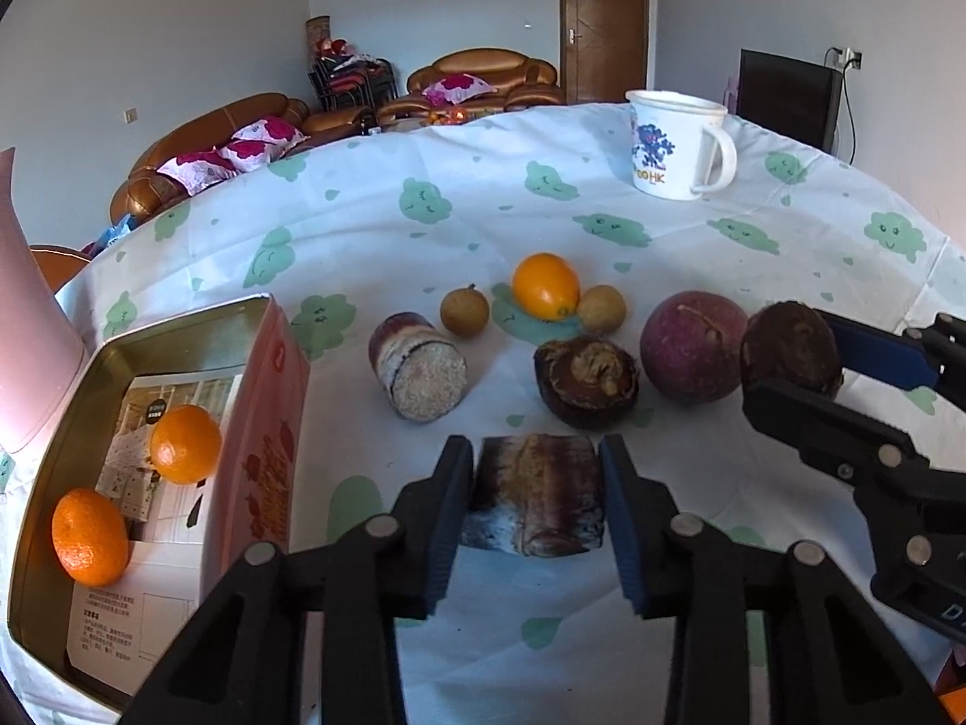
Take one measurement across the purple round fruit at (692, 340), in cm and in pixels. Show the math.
Physical span ≈ 4.7 cm
Opposite edges: (685, 404), (698, 291)
Span in the image = sqrt((698 - 685)^2 + (404 - 291)^2) = 114 px
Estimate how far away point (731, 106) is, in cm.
175.7
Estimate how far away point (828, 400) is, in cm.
9.3
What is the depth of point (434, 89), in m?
2.901
